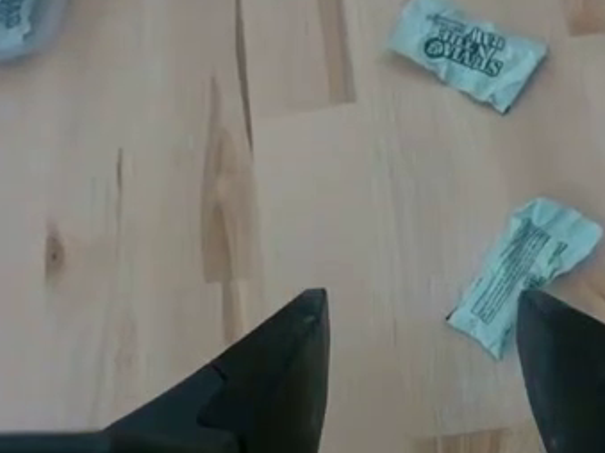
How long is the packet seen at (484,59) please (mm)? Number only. 56
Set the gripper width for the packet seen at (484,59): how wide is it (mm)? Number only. 28
